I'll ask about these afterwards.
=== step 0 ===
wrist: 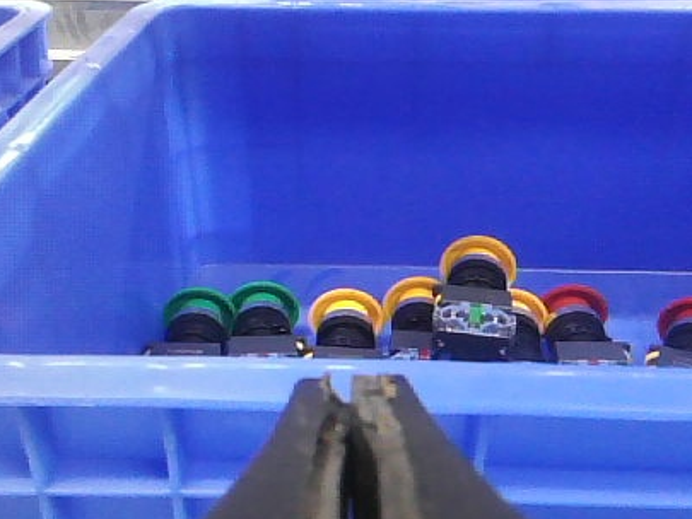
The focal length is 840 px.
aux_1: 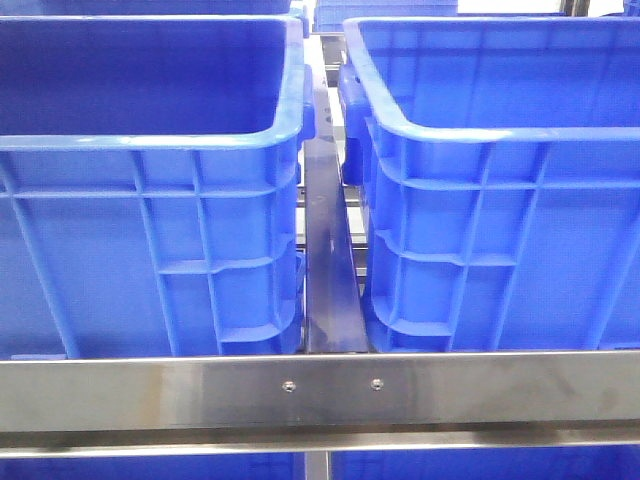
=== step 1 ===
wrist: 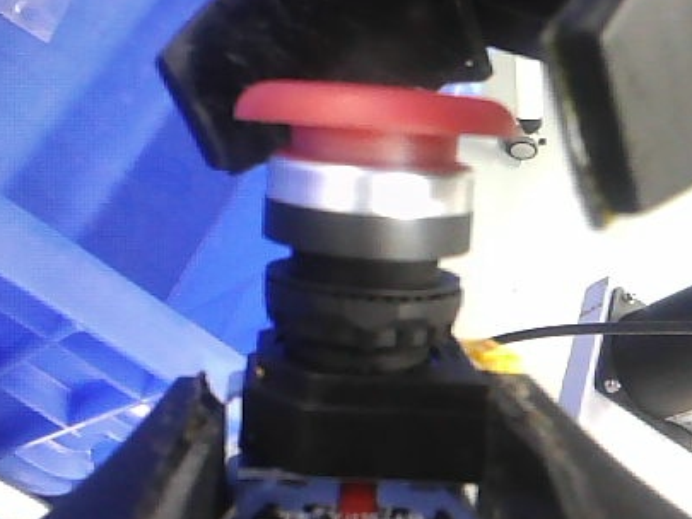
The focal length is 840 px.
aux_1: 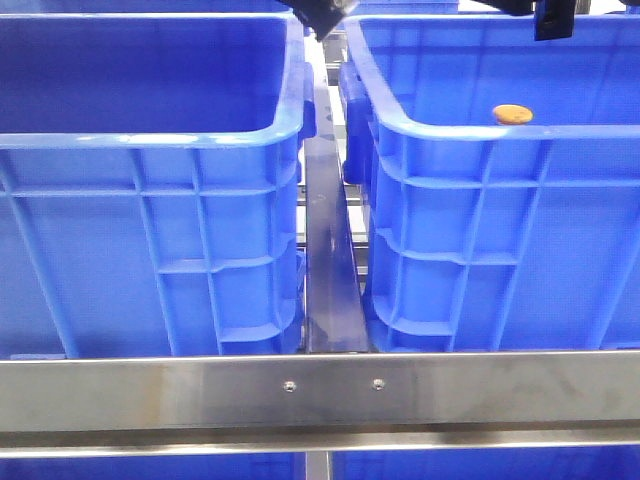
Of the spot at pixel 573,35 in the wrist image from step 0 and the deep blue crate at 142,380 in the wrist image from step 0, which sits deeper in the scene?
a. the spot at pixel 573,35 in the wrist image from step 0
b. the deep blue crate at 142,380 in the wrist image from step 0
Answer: a
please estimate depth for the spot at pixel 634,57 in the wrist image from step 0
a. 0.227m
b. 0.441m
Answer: b
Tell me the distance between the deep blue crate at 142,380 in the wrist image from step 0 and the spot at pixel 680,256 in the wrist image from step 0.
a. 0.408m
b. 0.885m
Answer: a
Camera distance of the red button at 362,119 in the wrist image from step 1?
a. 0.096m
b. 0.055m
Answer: a
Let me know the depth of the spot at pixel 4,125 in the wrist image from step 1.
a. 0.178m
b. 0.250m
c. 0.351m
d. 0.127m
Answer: c
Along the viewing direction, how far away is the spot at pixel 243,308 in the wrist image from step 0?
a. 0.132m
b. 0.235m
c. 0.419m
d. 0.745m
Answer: c
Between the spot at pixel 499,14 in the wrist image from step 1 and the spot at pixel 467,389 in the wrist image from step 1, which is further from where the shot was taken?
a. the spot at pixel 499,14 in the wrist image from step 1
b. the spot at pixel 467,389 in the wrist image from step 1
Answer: a
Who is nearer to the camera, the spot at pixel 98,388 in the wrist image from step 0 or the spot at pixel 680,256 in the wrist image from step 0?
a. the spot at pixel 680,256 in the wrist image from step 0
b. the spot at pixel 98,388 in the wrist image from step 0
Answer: b
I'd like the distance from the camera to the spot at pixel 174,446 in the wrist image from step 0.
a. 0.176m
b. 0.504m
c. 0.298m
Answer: a
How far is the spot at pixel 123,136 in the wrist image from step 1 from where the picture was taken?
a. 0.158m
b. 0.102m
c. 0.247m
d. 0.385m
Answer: d
